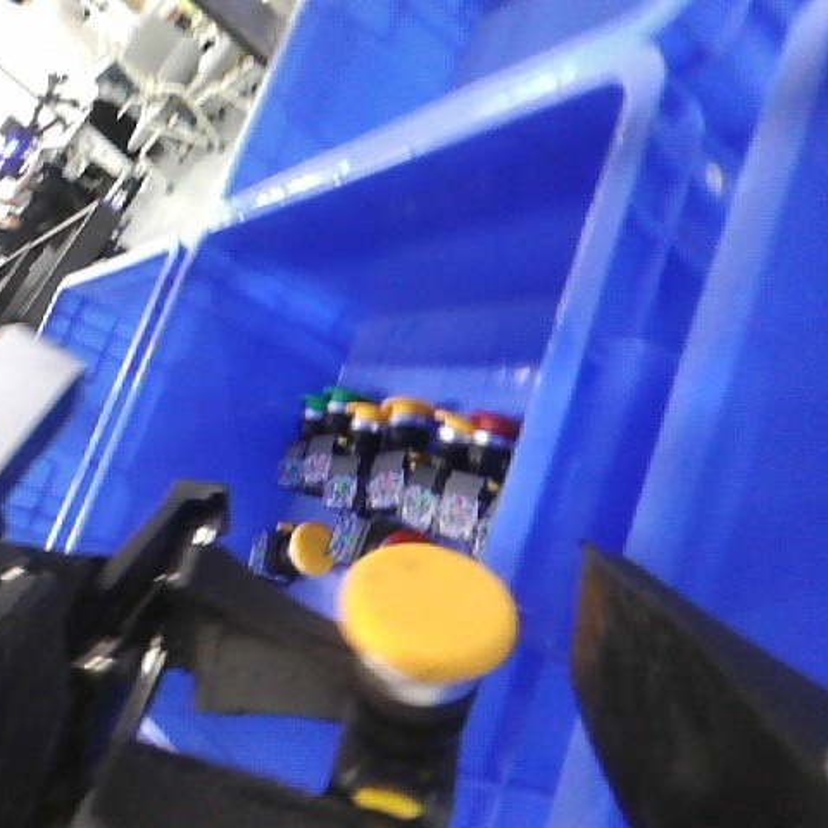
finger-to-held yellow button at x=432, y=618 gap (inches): 1.7
